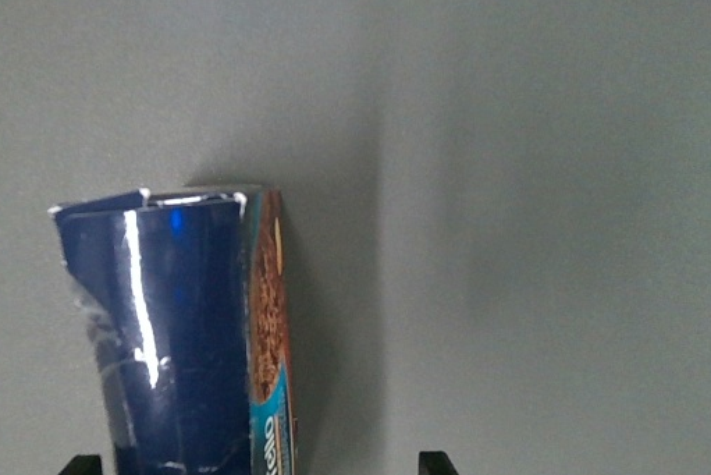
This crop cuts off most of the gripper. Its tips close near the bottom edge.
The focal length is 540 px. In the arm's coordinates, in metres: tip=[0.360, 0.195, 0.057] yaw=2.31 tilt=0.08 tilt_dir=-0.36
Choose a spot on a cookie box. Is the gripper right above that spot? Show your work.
Cookie box: at (201, 400)
Going straight down, the gripper lands at: (256, 453)
Offset right in the image: about -0.007 m
Offset up in the image: about 0.034 m
Image right, in the arm's axes = (cos(yaw), sin(yaw)) = (cos(2.31), sin(2.31)) = (-0.674, 0.739)
Image up, in the arm's axes = (-sin(yaw), cos(yaw)) = (-0.739, -0.674)
Move = offset right * image right + offset up * image up = -0.007 * (-0.674, 0.739) + 0.034 * (-0.739, -0.674) = (-0.020, -0.028) m
Target = tip + move = (0.360, 0.195) + (-0.020, -0.028) = (0.340, 0.167) m
Length of the move = sqrt((-0.020)^2 + (-0.028)^2) = 0.034 m
Lined up (within 0.02 m)? 0.034 >= 0.02, so no
